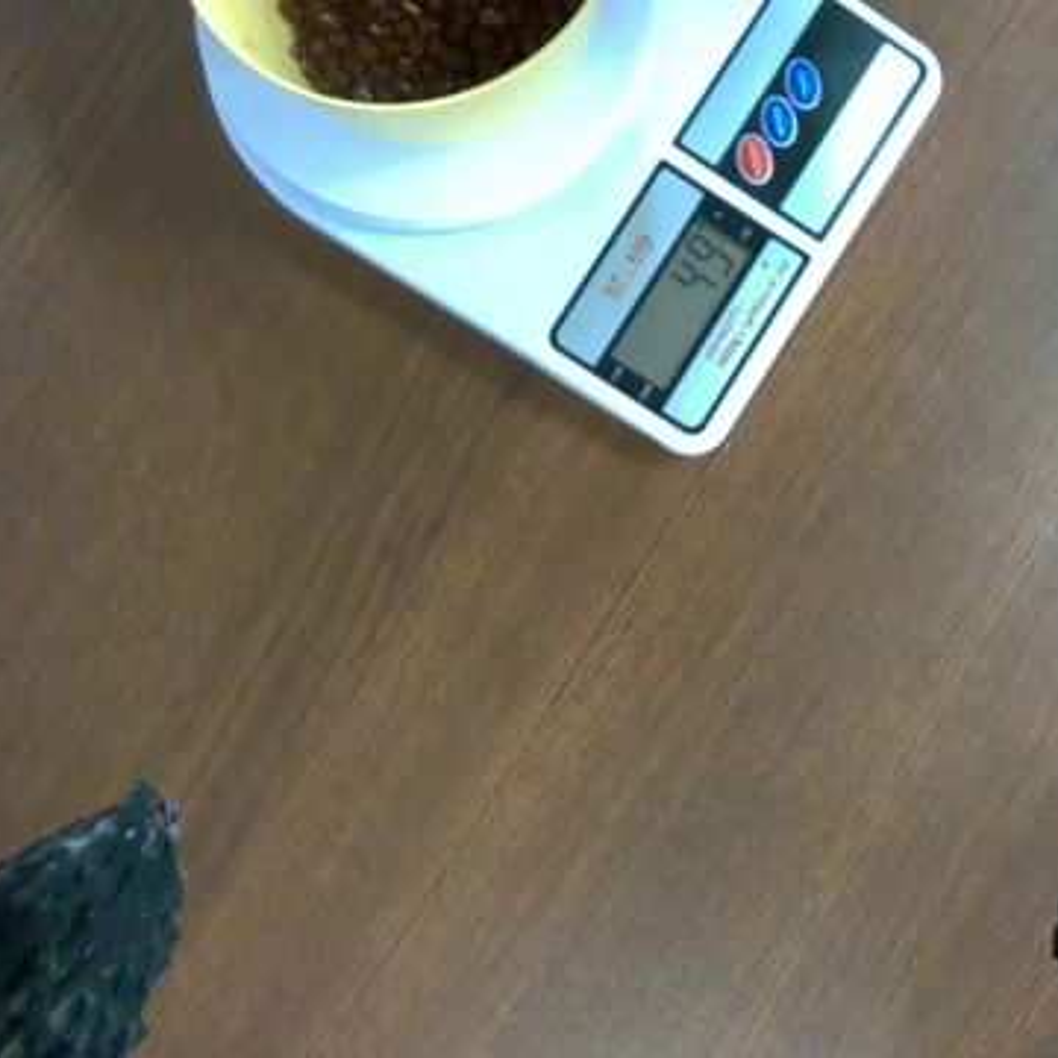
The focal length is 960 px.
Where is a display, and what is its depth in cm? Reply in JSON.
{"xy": [709, 260], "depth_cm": 29.5}
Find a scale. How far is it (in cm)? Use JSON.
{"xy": [624, 233], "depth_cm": 29.3}
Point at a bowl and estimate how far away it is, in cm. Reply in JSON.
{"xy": [448, 119], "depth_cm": 24.8}
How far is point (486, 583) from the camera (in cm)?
30.8
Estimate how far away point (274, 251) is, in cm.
32.0
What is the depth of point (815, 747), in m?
0.30
